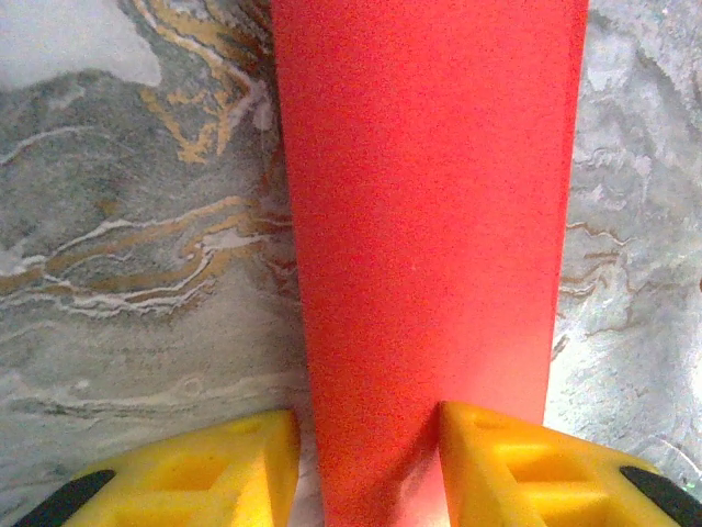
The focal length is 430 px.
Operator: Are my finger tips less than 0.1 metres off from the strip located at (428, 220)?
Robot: yes
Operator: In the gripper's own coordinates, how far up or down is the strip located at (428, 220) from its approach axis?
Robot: up by 0.045 metres
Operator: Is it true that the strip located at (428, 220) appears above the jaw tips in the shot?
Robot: yes
